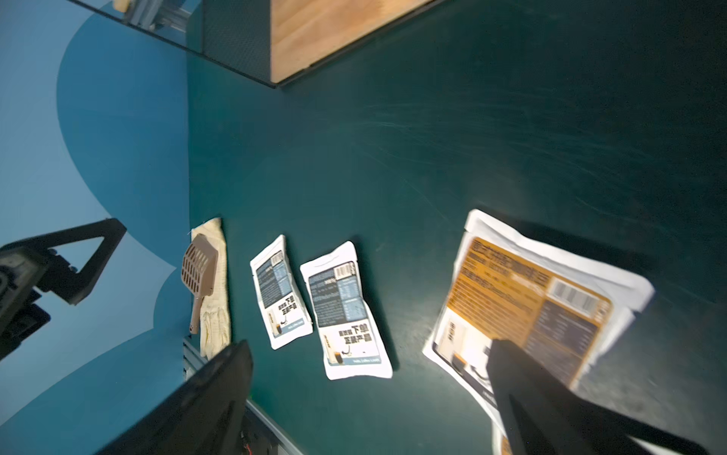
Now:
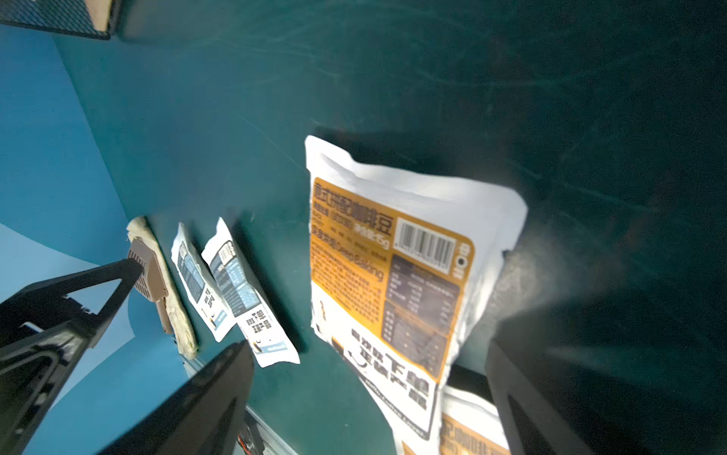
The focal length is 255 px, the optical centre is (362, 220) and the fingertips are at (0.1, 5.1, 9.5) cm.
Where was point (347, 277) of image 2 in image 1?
[494, 309]
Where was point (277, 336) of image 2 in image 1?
[375, 350]
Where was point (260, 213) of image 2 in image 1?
[389, 247]
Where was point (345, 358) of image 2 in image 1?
[464, 373]
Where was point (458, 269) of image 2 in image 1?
[599, 316]
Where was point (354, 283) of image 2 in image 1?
[501, 314]
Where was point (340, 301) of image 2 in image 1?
[480, 325]
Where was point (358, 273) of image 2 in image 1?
[507, 307]
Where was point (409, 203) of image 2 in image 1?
[564, 270]
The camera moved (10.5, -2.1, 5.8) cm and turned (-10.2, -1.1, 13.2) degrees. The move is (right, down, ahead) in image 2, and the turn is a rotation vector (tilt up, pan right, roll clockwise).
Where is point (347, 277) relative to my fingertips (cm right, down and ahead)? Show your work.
In image 1: (494, 309)
Lens distortion: small
With the camera's turn undone = (494, 309) rotated by (10.2, 1.1, -13.2) degrees = (507, 230)
Parallax in x = 507 - 347 = 160 px
Pixels from centre = 507 - 362 = 145 px
Depth = (focal length × move right - pixels from centre × move ahead) / parallax = (255 × 10.5 - 145 × 5.8) / 160 = (2677.5 - 841) / 160 = 1836.5 / 160 = 11.5 cm
Right of the camera ≈ -0.7 cm
Down from the camera ≈ 2.4 cm
Offset = (right, down, depth) - fingertips = (-0.7, 2.4, 11.5) - (0.1, 5.1, 9.5) = (-0.8, -2.7, 2.0) cm
Is that point where the fingertips would close? no
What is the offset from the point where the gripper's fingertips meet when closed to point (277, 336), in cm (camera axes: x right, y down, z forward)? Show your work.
In image 1: (375, 350)
Lens distortion: small
With the camera's turn undone = (375, 350) rotated by (10.2, 1.1, -13.2) degrees = (401, 291)
Parallax in x = 401 - 277 = 124 px
Pixels from centre = 401 - 362 = 39 px
Depth = (focal length × move right - pixels from centre × move ahead) / parallax = (255 × 10.5 - 39 × 5.8) / 124 = (2677.5 - 226.2) / 124 = 2451.3 / 124 = 19.8 cm
Right of the camera ≈ -6.6 cm
Down from the camera ≈ 8.4 cm
Offset = (right, down, depth) - fingertips = (-6.6, 8.4, 19.8) - (0.1, 5.1, 9.5) = (-6.7, 3.3, 10.3) cm
Is that point where the fingertips would close? no
